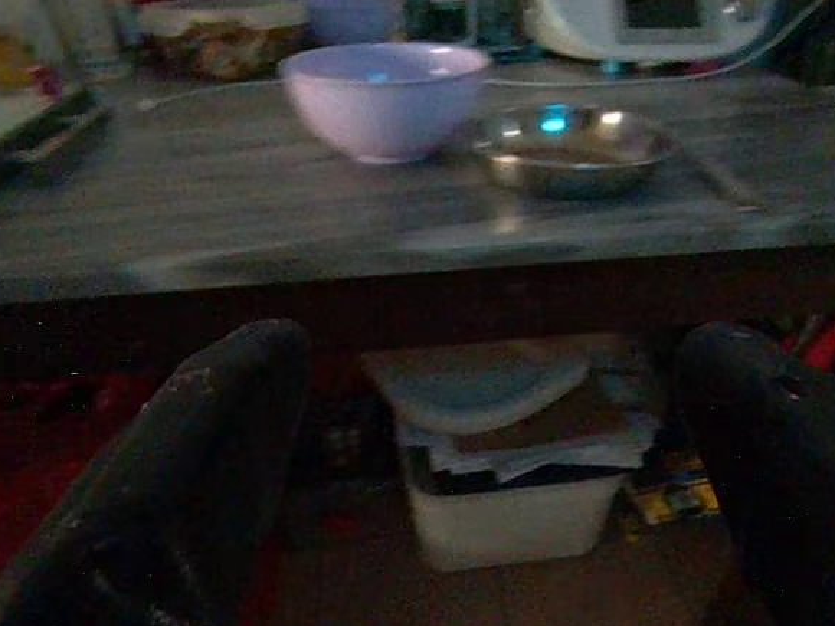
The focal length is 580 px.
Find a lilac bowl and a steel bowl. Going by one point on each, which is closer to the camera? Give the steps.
Lilac bowl: at (383, 98), depth ≈ 36.3 cm
Steel bowl: at (572, 147), depth ≈ 40.5 cm
Depths: 36.3 < 40.5
Closer: lilac bowl
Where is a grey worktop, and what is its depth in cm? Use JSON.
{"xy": [210, 193], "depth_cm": 35.1}
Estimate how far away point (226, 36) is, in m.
0.605
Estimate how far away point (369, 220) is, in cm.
32.8
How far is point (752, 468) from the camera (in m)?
0.076
